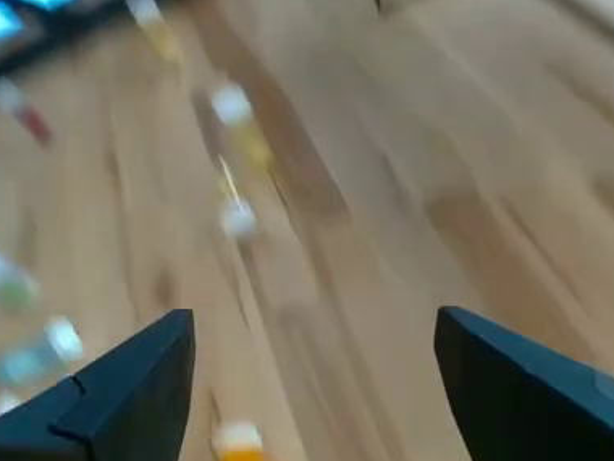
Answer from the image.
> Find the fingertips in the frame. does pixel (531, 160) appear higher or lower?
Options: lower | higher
higher
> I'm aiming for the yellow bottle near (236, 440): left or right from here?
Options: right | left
left
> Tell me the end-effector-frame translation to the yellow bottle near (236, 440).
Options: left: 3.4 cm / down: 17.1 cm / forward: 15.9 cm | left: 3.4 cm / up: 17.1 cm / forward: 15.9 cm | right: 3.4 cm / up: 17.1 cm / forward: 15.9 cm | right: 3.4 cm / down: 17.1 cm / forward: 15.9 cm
left: 3.4 cm / down: 17.1 cm / forward: 15.9 cm
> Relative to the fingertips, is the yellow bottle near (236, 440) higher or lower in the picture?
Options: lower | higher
lower
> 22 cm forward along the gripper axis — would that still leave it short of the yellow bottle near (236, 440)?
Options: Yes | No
No
